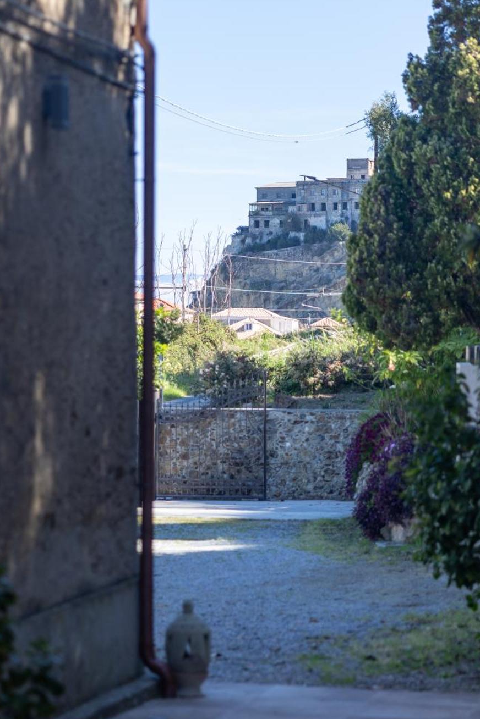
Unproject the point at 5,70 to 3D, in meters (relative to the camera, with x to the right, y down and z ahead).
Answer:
(-1.09, -1.35, 6.22)

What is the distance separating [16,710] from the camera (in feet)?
15.1

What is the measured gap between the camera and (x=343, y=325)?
38613 mm

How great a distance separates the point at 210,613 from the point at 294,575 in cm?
296

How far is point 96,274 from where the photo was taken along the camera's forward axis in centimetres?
725

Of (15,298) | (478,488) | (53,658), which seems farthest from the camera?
(478,488)

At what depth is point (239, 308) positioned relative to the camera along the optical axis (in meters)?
76.6

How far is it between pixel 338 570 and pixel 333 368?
1779 cm

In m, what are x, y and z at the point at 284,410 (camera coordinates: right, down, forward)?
(0.89, 1.00, 26.56)

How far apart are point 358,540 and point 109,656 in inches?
432

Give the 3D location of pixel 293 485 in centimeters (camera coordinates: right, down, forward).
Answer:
(106, 250, 2669)

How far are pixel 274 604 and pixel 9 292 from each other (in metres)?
6.87

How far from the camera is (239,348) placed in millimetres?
36128

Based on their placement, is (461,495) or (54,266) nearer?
(54,266)

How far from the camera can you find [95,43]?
7185 millimetres

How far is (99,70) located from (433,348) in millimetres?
19547

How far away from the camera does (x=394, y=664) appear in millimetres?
9160

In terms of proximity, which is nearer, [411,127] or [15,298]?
[15,298]

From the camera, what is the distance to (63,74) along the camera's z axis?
6796 mm

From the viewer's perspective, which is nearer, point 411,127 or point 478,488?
point 478,488

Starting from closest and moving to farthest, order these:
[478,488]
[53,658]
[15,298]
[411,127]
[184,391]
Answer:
[53,658]
[15,298]
[478,488]
[411,127]
[184,391]

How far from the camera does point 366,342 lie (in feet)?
105

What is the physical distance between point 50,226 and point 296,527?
13939 mm
